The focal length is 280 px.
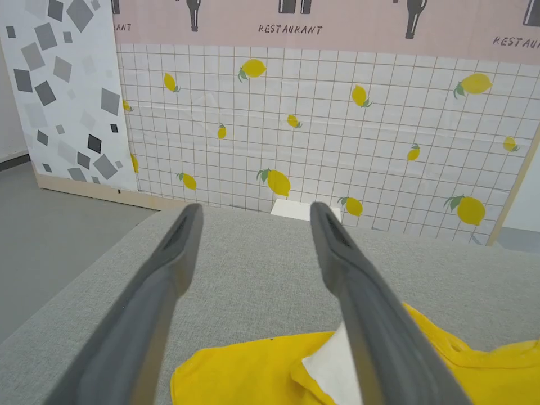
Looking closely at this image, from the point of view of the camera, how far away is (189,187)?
1.023 metres

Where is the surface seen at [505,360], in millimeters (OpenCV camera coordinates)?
(182, 123, 224)

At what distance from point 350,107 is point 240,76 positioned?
33.5 centimetres

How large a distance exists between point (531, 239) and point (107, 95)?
5.184ft

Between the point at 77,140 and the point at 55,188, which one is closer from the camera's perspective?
the point at 77,140

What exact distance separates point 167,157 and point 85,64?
41.8cm

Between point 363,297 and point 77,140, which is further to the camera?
point 77,140

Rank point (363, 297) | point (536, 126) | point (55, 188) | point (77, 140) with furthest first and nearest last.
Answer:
point (55, 188)
point (77, 140)
point (536, 126)
point (363, 297)

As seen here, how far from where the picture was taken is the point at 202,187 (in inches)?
39.83

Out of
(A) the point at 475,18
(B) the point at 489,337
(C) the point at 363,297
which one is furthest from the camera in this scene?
(A) the point at 475,18

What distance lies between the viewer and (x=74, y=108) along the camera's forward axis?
37.65 inches

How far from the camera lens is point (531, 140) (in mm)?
756

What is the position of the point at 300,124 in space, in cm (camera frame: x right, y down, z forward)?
(9.1, -24.0, 84.6)

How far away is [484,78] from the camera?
2.342ft

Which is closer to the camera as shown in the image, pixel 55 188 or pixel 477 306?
pixel 477 306

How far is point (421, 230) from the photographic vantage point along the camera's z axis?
919 mm

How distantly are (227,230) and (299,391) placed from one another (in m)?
0.236

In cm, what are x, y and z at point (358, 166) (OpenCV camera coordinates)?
(26.8, -11.3, 87.2)

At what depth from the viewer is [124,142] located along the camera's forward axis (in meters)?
0.982

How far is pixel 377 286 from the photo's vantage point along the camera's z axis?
84 millimetres

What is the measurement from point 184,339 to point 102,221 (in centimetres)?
96.1

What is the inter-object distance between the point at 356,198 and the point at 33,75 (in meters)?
1.247

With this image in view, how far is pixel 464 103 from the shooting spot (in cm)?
74.7
